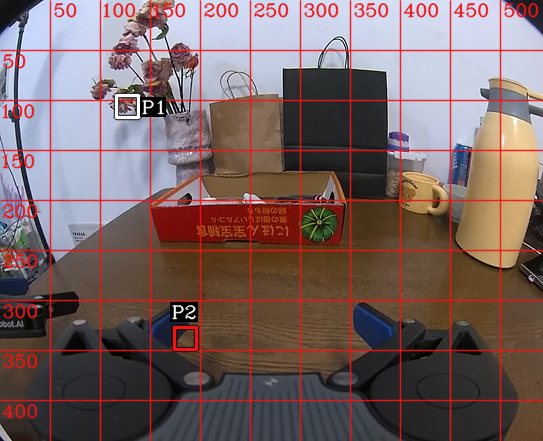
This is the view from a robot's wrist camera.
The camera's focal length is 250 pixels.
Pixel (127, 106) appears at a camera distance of 0.528 meters.
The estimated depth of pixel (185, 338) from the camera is 0.243 meters.
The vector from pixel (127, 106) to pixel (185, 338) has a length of 0.633 meters.
